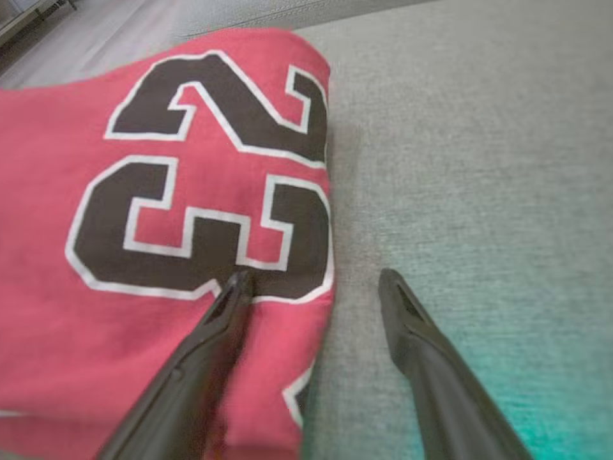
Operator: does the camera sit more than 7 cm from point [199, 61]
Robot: yep
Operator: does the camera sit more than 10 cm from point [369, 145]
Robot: yep
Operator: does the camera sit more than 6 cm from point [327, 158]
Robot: yep
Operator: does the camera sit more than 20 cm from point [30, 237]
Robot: nope
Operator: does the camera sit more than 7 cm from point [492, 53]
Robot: yep
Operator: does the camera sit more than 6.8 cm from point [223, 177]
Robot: yep
